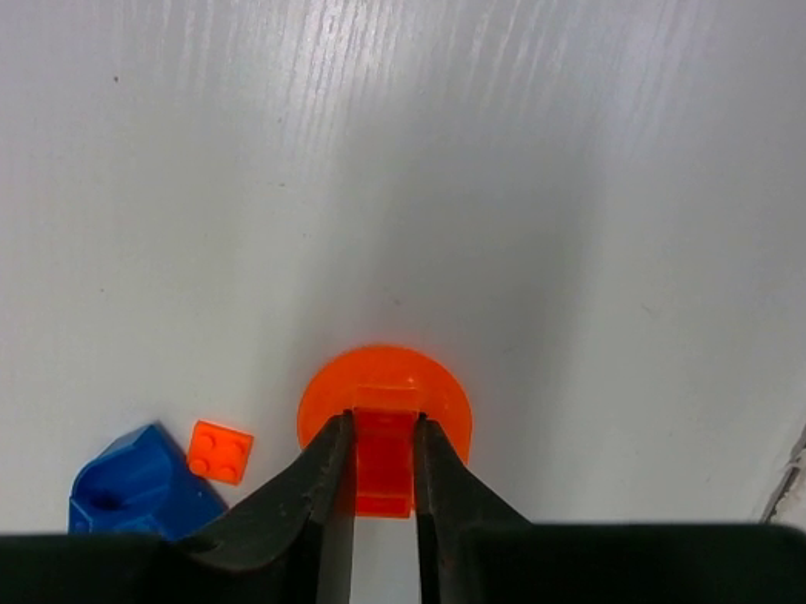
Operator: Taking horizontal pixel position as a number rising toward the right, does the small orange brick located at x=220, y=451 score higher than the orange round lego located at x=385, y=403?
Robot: No
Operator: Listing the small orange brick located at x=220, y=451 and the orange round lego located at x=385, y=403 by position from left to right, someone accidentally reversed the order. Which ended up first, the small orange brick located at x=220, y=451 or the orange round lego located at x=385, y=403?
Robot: The orange round lego
